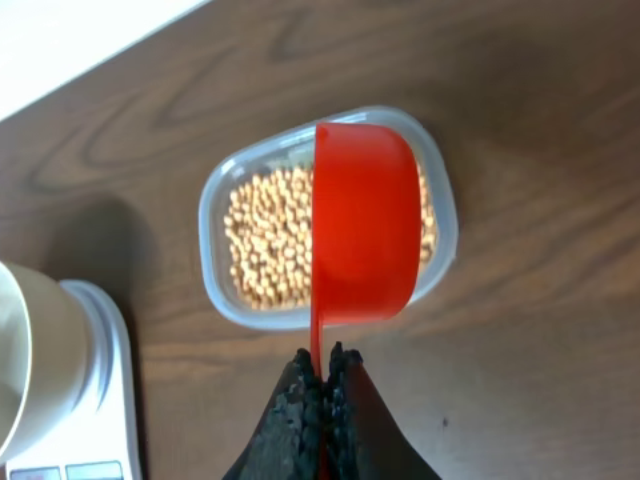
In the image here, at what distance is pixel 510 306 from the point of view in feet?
0.902

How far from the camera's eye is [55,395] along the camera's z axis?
1.025 feet

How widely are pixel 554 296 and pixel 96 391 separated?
1.154 feet

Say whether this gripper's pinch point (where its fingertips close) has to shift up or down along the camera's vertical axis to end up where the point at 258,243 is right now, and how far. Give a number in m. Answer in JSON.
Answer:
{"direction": "up", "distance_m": 0.032}

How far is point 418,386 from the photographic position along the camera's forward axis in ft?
0.946

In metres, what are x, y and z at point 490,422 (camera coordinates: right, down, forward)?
(0.105, 0.113, 0.269)

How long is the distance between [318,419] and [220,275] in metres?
0.220

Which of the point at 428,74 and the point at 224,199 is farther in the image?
the point at 428,74

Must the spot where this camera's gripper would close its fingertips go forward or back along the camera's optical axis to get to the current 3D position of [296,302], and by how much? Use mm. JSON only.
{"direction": "forward", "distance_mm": 177}

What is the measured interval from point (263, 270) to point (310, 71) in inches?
7.15

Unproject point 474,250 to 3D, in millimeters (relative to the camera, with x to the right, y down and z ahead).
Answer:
(102, 7, 289)

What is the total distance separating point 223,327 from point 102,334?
0.351 ft

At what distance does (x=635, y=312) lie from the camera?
0.249 m

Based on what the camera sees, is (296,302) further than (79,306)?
No

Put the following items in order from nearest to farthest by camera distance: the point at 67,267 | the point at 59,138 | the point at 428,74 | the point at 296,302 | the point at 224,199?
the point at 296,302 < the point at 224,199 < the point at 428,74 < the point at 67,267 < the point at 59,138

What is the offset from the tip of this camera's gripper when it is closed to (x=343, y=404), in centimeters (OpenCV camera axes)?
(0.6, -0.7, -2.3)

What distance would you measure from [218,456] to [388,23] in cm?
36.7

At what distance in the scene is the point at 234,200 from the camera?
0.973 feet

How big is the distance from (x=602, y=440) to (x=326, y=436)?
0.822 feet

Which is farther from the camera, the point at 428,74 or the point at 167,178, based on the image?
the point at 167,178

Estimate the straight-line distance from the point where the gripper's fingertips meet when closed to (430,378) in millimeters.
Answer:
213

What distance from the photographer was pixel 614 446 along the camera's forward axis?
243 mm

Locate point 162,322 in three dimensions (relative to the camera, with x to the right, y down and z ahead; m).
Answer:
(-0.140, 0.072, 0.380)

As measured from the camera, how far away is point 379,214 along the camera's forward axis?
9.8 centimetres

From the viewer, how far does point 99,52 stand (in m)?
0.455

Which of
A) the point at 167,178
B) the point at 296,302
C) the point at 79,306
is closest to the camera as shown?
the point at 296,302

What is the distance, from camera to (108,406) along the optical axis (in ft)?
1.177
